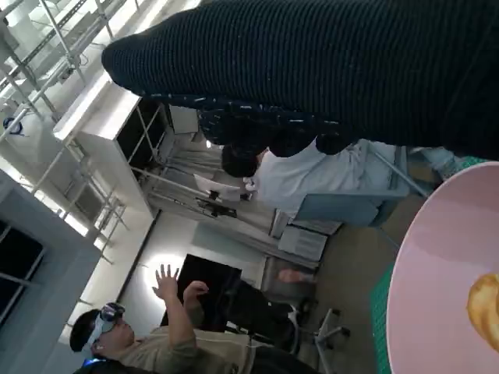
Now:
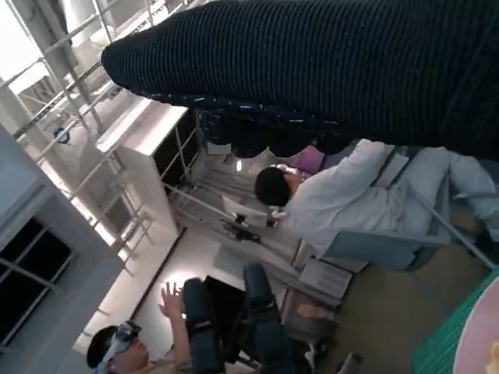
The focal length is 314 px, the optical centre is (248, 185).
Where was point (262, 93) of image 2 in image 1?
on the gripper
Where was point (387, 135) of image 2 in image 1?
on the gripper
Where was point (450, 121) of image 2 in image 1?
on the gripper
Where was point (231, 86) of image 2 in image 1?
on the gripper
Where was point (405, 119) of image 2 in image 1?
on the gripper
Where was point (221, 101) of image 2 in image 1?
on the gripper
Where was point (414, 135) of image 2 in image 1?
on the gripper
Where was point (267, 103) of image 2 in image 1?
on the gripper
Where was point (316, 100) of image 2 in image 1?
on the gripper
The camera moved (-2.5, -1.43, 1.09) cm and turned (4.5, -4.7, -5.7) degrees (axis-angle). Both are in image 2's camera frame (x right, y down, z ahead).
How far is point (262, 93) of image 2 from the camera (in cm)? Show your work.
In image 1: it moves with the camera, so can't triangulate
Estimated depth ≈ 7.4 cm
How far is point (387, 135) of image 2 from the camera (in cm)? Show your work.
In image 1: it moves with the camera, so can't triangulate
Estimated depth ≈ 6.9 cm
